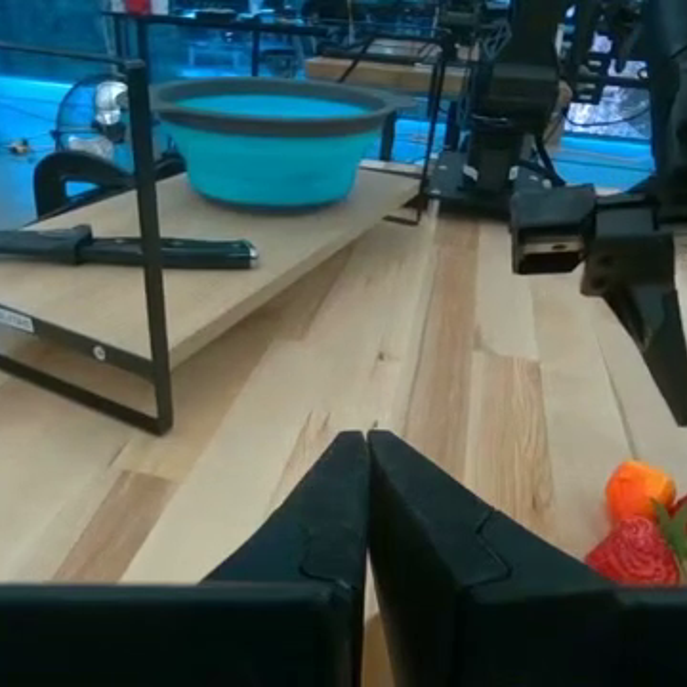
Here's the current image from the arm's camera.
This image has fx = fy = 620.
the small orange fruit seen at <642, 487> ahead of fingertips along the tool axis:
0.143m
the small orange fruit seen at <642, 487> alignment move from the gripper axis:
0.135m right, 0.097m down
